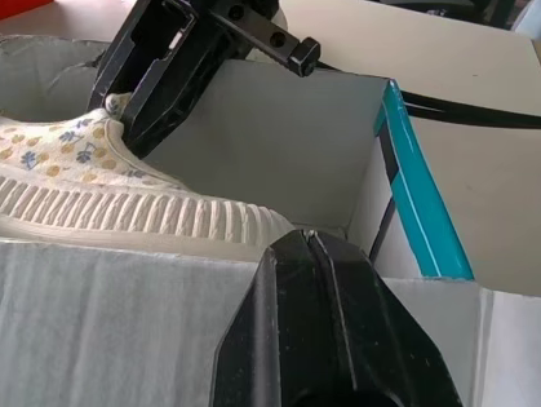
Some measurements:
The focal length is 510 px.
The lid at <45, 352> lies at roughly 9.9 cm from the camera.
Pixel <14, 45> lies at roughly 22.7 cm from the camera.
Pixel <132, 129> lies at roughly 20.3 cm from the camera.
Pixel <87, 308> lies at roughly 10.2 cm from the camera.
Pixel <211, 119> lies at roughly 21.4 cm from the camera.
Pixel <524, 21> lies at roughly 76.4 cm from the camera.
